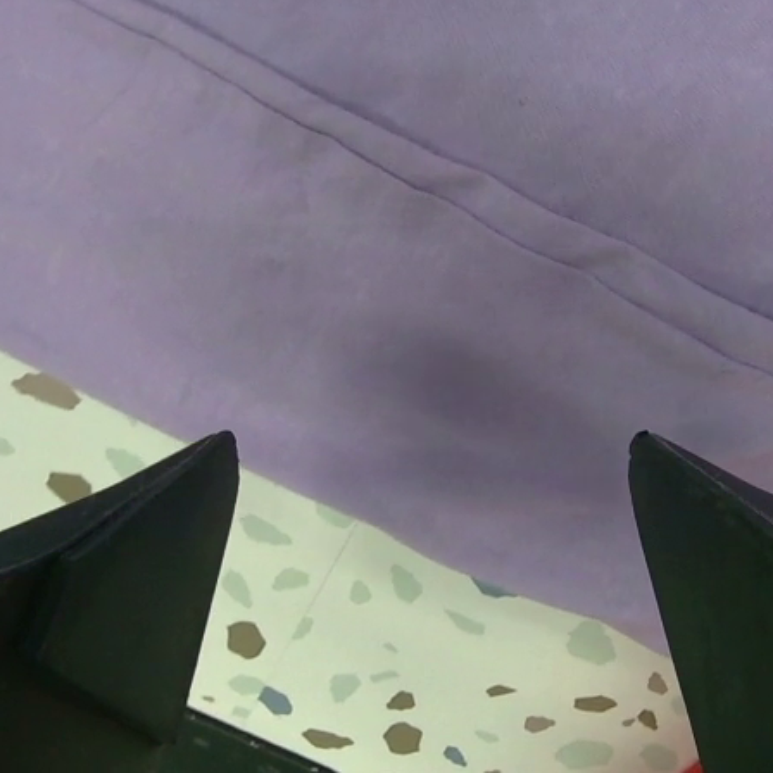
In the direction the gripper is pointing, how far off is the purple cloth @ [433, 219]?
About 49 millimeters.

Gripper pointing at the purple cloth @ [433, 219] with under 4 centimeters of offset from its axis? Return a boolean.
True

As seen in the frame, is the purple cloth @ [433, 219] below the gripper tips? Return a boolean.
False.

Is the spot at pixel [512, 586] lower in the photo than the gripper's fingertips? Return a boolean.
True.

